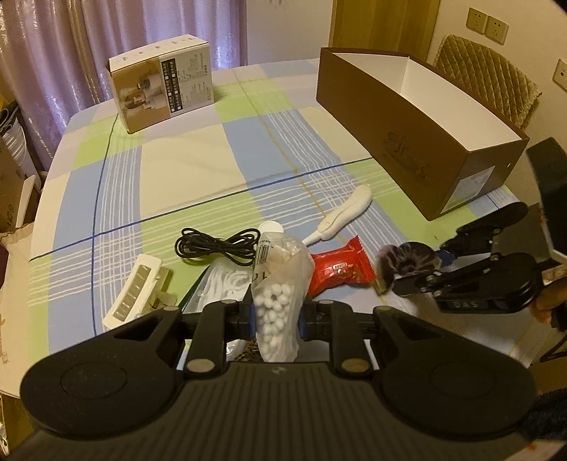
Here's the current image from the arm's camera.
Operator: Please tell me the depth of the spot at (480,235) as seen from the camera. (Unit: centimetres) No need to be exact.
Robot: About 20 centimetres
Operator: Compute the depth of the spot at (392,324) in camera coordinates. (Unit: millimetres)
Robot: About 81 millimetres
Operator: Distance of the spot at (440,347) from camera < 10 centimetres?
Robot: Yes
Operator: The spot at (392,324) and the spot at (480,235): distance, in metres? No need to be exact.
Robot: About 0.19 metres
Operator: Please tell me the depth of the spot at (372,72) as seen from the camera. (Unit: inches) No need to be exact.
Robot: About 19 inches
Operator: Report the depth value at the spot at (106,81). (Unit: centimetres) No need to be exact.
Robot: About 103 centimetres
